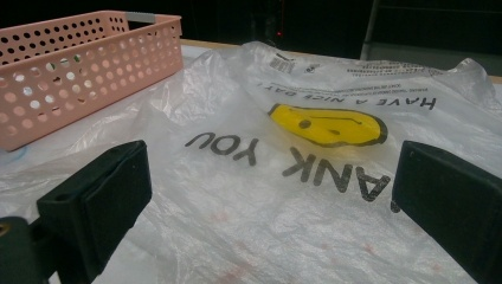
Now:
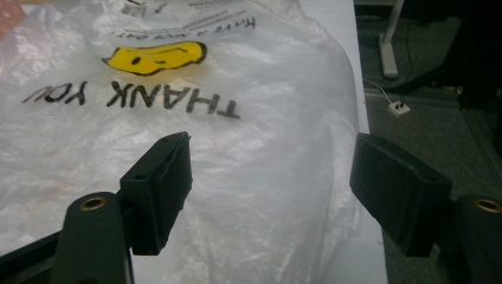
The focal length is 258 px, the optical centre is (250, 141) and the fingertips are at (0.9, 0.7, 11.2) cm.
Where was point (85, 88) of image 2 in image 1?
[257, 146]
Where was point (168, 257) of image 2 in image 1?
out of view
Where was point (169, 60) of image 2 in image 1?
[345, 133]
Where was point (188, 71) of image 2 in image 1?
[378, 153]
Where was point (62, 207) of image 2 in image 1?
out of view
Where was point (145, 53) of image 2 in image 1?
[308, 116]
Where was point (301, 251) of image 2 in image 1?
out of view
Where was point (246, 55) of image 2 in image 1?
[435, 142]
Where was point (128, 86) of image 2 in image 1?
[311, 158]
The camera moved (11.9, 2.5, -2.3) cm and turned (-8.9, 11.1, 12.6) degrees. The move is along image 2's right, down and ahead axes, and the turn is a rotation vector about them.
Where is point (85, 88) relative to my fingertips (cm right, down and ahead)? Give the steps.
Same point in image 1: (257, 146)
Lens distortion: small
Corrected for the turn = (257, 146) rotated by (8.9, -11.1, -12.6) degrees = (203, 110)
Parallax in x = 203 - 85 = 118 px
Pixels from centre = 203 - 250 = -47 px
Depth = (focal length × move right - pixels from centre × move ahead) / parallax = (258 × 11.9 - (-47) × (-2.3)) / 118 = (3070.2 - 108.1) / 118 = 2962.1 / 118 = 25.1 cm
Right of the camera ≈ -16.2 cm
Down from the camera ≈ -5.3 cm
From the fingertips = (right, down, depth) - fingertips = (-16.2, -5.3, 25.1) - (0.9, 0.7, 11.2) = (-17.1, -6.0, 13.9) cm
Between the fingers? no
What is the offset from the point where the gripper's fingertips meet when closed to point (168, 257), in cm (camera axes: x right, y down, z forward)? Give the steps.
Same point in image 1: out of view, so can't triangulate
Depth by eye ≈ 14.3 cm
Right of the camera = (x - centre x) × depth / focal length = (168 - 250) × 14.3 / 258 = -4.5 cm
Down from the camera = (y - centre y) × depth / focal length = (257 - 141) × 14.3 / 258 = 6.4 cm
From the fingertips = (right, down, depth) - fingertips = (-4.5, 6.4, 14.3) - (0.9, 0.7, 11.2) = (-5.4, 5.7, 3.1) cm
Between the fingers? no
